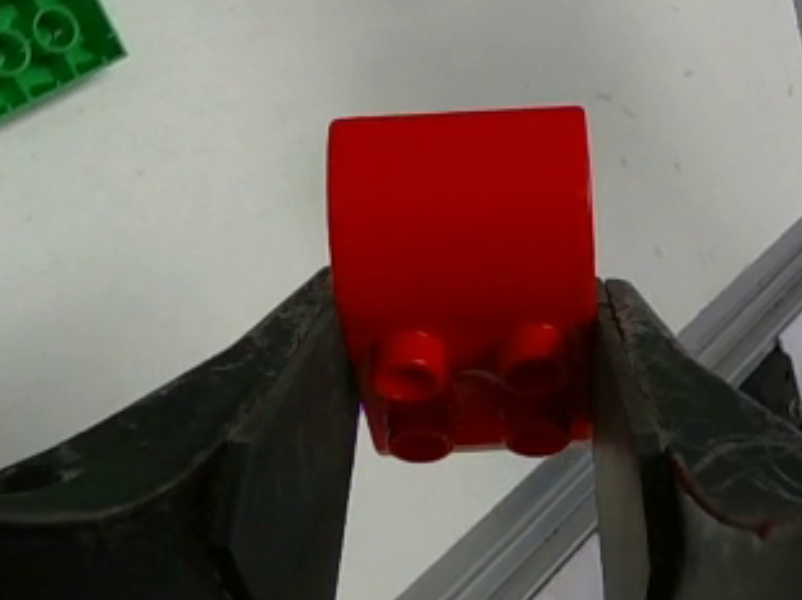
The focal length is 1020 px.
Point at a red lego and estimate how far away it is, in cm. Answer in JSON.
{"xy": [461, 210], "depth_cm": 12.8}
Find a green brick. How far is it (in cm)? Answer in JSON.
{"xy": [34, 37], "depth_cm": 28.5}
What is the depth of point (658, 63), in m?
0.561
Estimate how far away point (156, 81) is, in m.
0.335
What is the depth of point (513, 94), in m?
0.470
